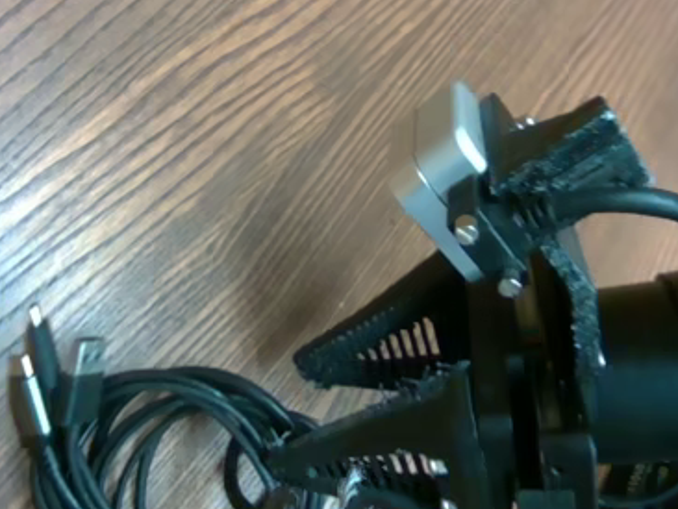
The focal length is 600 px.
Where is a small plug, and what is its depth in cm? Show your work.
Position in the image: (78, 398)
Edge pixels: (74, 425), (89, 338)
Size in pixels = √((89 - 74)² + (425 - 338)²) = 88 px
Actual size ≈ 3.4 cm
Depth = focal length · actual size / size in pixels = 600 · 3.4 / 88 = 23.2 cm
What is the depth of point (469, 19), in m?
0.383
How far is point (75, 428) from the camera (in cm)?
22.3
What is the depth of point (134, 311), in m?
0.256
